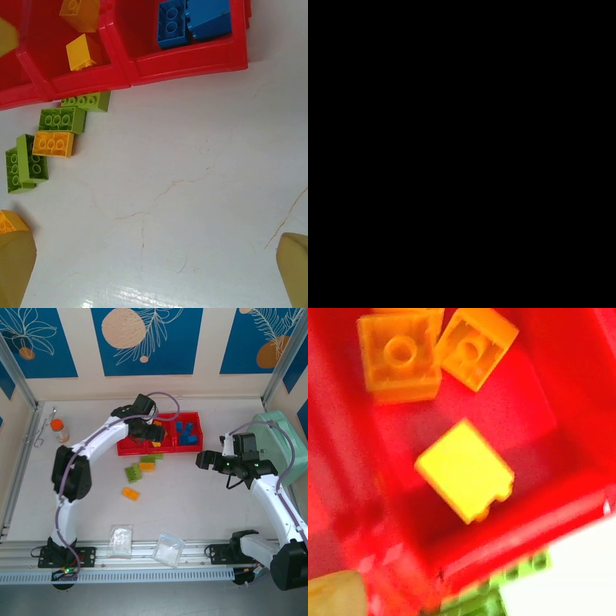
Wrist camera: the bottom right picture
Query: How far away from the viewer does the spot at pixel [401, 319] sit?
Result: 6.4 inches
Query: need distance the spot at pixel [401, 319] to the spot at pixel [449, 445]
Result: 2.4 inches
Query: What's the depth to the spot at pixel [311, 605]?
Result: 3.0 inches
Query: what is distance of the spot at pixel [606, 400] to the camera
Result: 6.1 inches
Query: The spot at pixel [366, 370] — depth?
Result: 6.3 inches
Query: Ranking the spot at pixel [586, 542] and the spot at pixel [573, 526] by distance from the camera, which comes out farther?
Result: the spot at pixel [586, 542]
